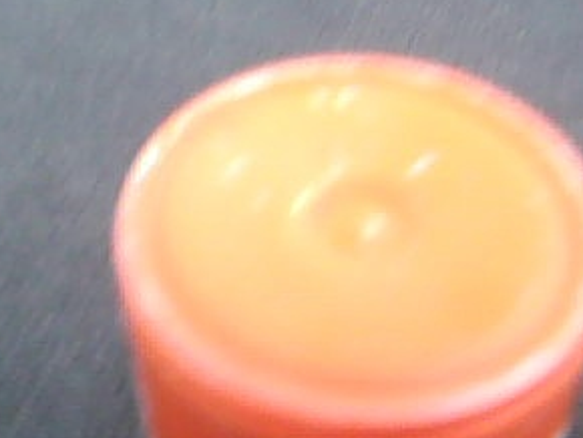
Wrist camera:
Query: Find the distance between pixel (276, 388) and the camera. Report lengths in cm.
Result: 8.4
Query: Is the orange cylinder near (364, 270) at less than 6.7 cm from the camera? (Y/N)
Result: N
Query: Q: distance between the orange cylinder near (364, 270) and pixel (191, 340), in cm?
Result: 1.7
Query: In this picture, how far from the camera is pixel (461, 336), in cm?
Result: 8.7
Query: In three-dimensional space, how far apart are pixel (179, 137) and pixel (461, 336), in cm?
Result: 3.7
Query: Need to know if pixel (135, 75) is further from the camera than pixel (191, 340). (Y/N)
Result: Y
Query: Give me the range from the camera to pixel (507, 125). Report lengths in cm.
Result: 10.3
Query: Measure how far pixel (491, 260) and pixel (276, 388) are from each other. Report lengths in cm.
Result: 2.4
